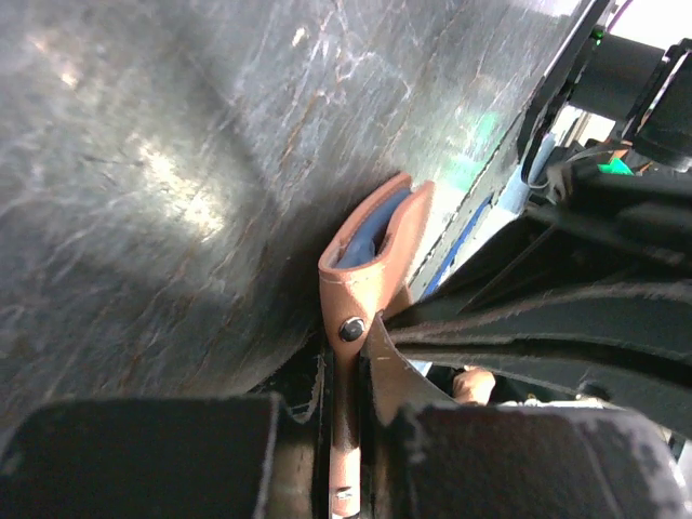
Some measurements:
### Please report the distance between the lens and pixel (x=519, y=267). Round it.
16 cm

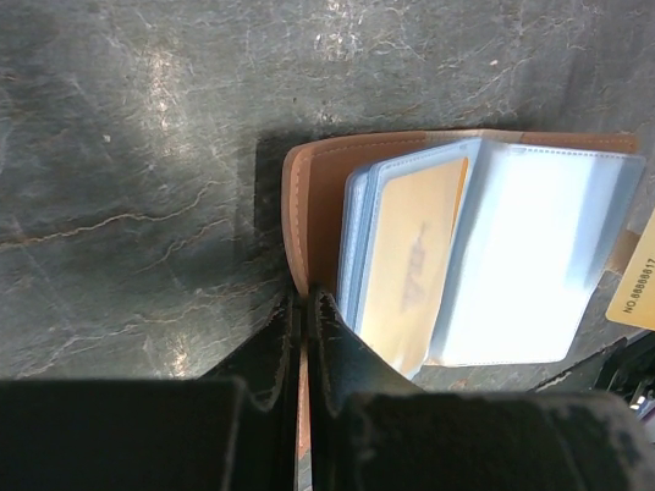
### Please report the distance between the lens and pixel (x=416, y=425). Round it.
3 cm

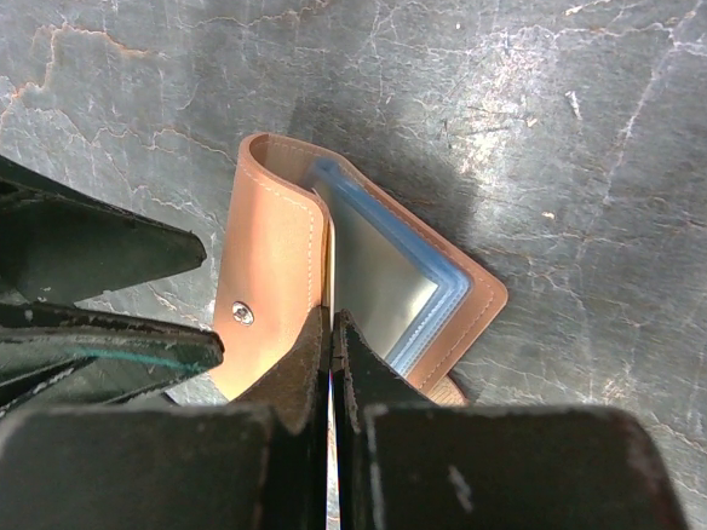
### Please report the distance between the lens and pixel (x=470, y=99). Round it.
14 cm

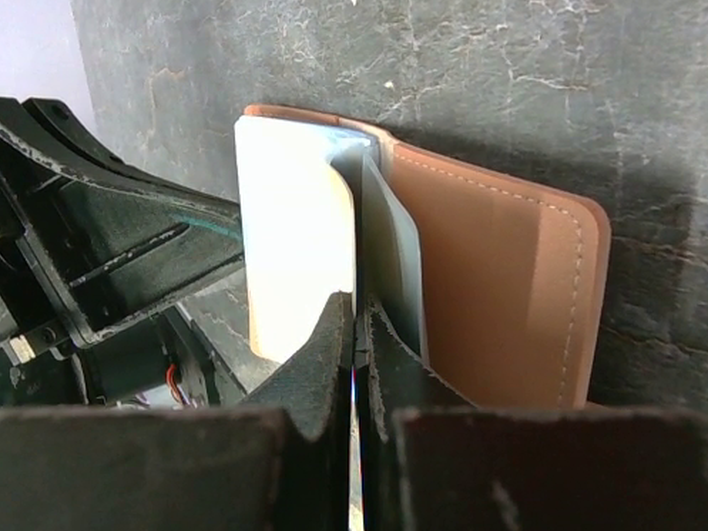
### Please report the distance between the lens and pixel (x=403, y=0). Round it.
13 cm

